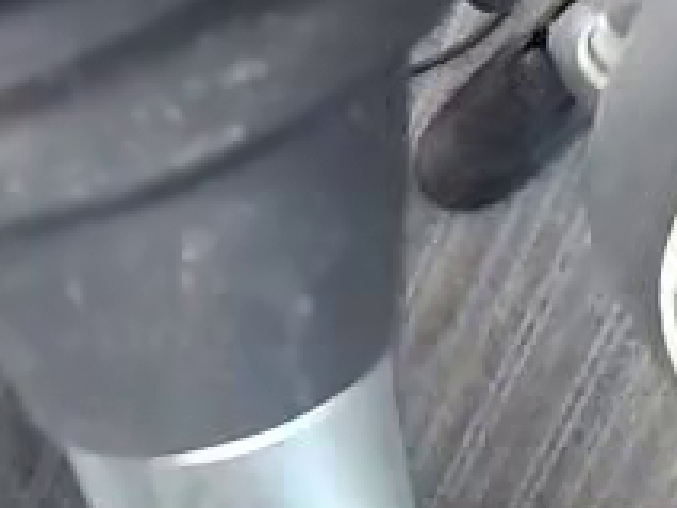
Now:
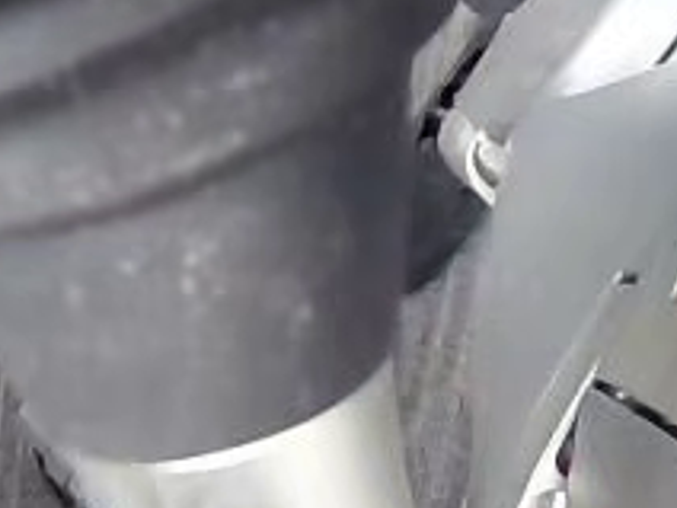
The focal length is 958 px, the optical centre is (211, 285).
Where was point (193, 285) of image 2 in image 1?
moved
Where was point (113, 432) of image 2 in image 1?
on the gripper
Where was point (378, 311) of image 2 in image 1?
on the gripper
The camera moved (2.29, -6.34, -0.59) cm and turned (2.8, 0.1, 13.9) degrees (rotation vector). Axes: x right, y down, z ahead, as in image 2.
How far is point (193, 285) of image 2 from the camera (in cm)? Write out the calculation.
Match in image 1: it moved, so can't triangulate
Depth by eye: about 6.0 cm
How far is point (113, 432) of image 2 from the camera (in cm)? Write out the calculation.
Match in image 1: it moves with the camera, so can't triangulate
Depth by eye: about 6.7 cm
